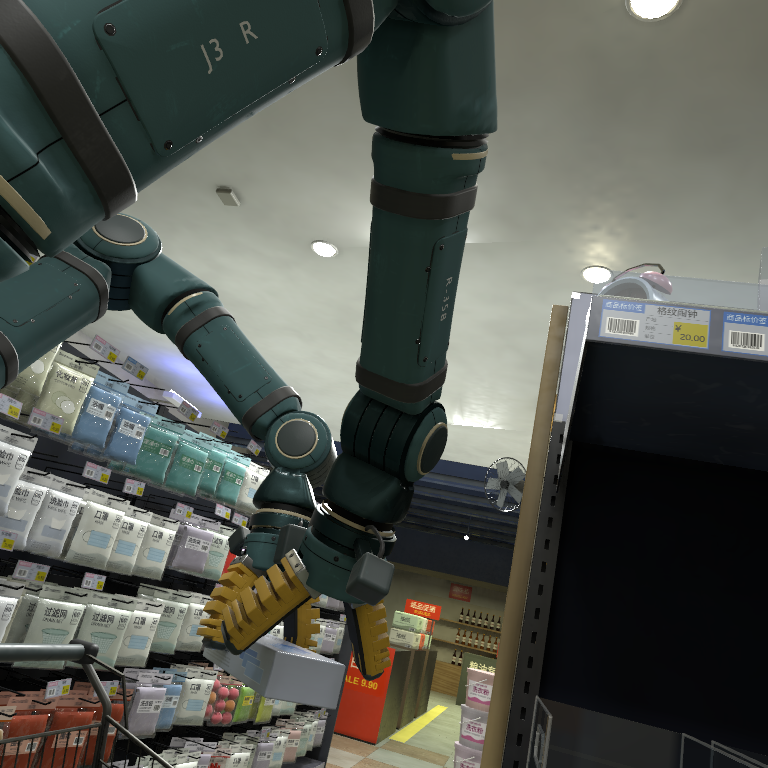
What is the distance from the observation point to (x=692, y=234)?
2.67 metres

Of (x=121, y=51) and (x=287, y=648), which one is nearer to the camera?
(x=121, y=51)

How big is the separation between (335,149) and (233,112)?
2.54 meters

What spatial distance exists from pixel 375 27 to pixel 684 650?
31.74 inches

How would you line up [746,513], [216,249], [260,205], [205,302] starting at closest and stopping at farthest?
[205,302] → [746,513] → [260,205] → [216,249]

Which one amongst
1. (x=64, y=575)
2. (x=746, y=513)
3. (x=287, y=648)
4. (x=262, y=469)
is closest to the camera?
(x=287, y=648)

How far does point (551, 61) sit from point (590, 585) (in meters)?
1.75

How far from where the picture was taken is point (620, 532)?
88.3cm

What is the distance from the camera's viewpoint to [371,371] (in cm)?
47.2

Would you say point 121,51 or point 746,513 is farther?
point 746,513

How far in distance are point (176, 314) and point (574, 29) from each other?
172.0 cm

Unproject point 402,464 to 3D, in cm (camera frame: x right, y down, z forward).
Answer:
(1.4, 6.0, 49.0)

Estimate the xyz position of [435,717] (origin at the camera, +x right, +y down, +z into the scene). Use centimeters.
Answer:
(70.1, 453.9, 892.0)

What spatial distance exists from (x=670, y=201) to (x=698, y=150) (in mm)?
286

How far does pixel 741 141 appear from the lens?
2171 mm

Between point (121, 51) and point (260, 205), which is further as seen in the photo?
point (260, 205)

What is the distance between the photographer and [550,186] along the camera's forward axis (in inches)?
101.98

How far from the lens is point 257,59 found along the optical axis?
27.5 centimetres

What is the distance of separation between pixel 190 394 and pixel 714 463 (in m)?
6.52

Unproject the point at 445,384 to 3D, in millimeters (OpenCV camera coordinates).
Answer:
(462, 4, 4919)

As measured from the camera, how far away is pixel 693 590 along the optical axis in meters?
0.84

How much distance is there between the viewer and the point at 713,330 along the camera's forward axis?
1.845 ft

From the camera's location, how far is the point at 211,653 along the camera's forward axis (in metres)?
0.62
